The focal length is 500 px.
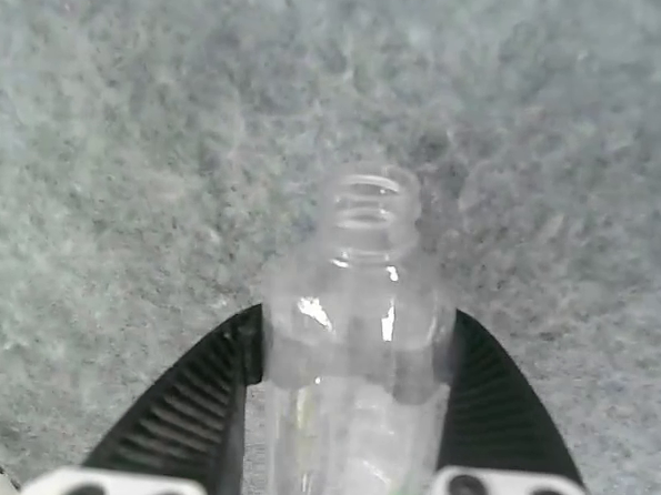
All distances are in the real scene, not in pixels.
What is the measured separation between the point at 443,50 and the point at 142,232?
0.09 metres

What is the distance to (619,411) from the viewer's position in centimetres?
14.9

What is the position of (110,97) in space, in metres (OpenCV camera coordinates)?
(-0.052, -0.036, 0.119)

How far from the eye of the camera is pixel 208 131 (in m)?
0.12

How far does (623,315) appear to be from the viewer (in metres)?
0.13

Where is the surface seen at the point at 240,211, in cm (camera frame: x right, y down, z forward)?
(-2.3, -0.9, 13.0)

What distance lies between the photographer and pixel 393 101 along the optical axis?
111mm

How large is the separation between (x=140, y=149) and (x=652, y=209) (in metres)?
0.12

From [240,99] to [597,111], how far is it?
0.08 m

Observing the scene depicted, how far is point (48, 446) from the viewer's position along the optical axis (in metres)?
0.19

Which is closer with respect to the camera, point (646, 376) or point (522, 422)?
point (522, 422)

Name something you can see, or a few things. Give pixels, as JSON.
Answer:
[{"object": "clear bottle", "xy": [367, 299]}]

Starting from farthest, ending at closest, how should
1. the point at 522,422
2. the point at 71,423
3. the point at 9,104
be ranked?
the point at 71,423
the point at 9,104
the point at 522,422

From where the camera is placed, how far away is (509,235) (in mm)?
124

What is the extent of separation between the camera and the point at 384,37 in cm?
10.5

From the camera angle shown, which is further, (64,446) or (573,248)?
(64,446)

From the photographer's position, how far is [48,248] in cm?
14.3

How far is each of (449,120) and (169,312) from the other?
9.6cm
